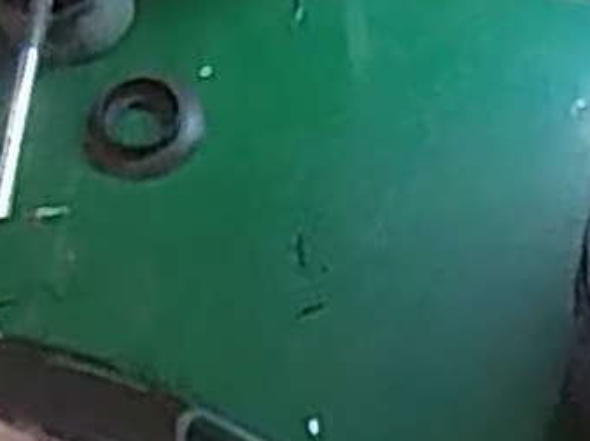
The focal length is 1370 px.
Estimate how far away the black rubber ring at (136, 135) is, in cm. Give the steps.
Edge pixels: (84, 128), (204, 128)
Physical size: about 6.1 cm
Size in pixels = 204 - 84 = 120 px
Depth = focal length * physical size / size in pixels = 1370 * 6.1 / 120 = 69.6 cm
